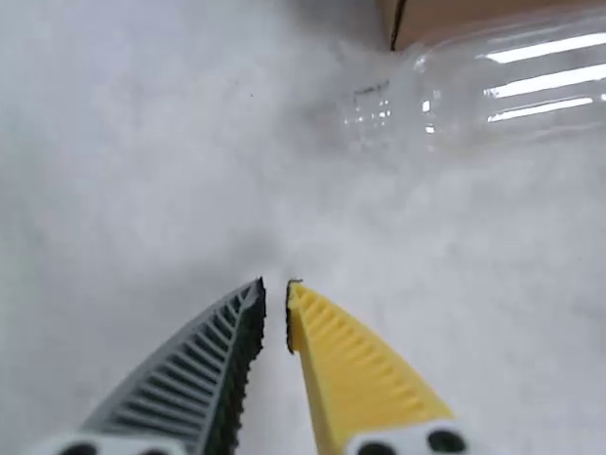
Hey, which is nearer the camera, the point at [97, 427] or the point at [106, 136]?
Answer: the point at [97, 427]
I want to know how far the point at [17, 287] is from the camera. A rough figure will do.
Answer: 15 cm
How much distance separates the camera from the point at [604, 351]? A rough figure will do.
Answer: 14 cm
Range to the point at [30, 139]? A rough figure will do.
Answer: 16 cm
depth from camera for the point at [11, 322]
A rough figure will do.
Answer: 15 cm
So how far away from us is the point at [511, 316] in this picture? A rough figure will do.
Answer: 14 cm
